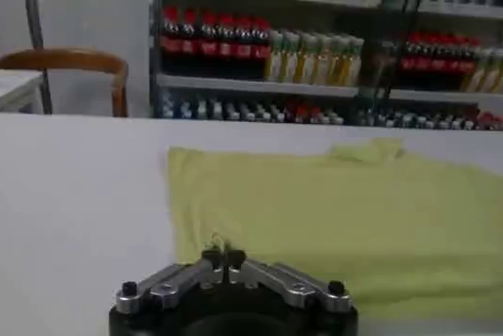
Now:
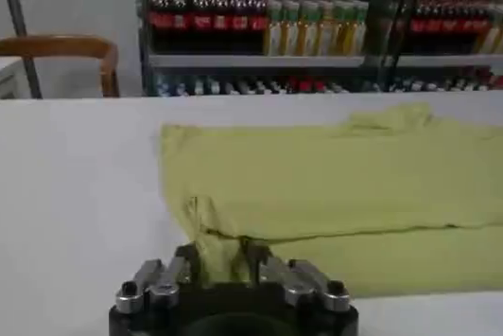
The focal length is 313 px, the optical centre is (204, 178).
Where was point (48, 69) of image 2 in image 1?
[62, 81]
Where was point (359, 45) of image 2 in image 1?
[354, 77]
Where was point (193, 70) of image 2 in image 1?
[197, 90]
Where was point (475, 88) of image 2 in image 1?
[461, 123]
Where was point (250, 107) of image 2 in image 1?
[247, 134]
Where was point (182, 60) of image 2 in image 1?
[188, 81]
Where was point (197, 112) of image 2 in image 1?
[199, 135]
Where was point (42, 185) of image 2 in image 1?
[66, 192]
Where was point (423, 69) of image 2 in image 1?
[414, 103]
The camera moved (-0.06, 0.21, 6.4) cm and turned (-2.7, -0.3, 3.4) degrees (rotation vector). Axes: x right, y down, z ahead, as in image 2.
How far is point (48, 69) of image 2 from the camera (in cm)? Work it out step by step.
In image 1: (62, 81)
Lens distortion: small
Corrected for the turn = (62, 81) rotated by (2.7, 0.3, -3.4) degrees = (56, 74)
Disparity in x = 56 - 48 = 8 px, too small to triangulate
Depth ~ 169.6 cm
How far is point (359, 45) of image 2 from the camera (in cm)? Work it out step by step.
In image 1: (354, 77)
Lens distortion: small
Corrected for the turn = (354, 77) rotated by (2.7, 0.3, -3.4) degrees = (352, 51)
Disparity in x = 352 - 359 = -7 px, too small to triangulate
Depth ~ 128.8 cm
